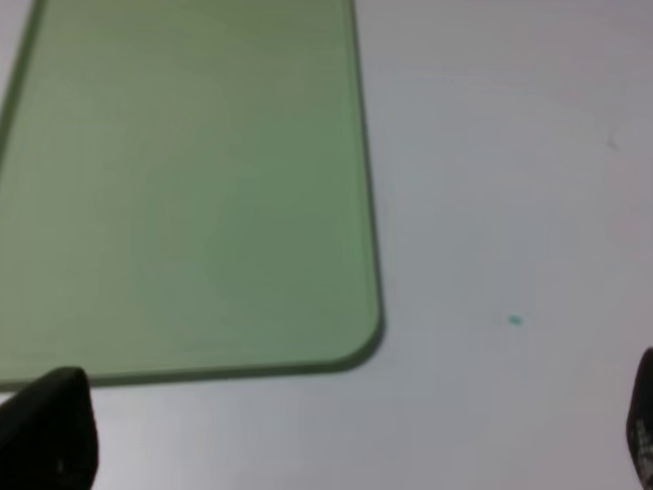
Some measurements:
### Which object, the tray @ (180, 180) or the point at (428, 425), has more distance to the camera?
The tray @ (180, 180).

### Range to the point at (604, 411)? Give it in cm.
38.4cm.

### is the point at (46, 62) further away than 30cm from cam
Yes.

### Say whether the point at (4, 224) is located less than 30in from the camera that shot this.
Yes.

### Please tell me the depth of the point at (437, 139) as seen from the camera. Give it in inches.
19.1in.

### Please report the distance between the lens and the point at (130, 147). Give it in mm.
473mm.

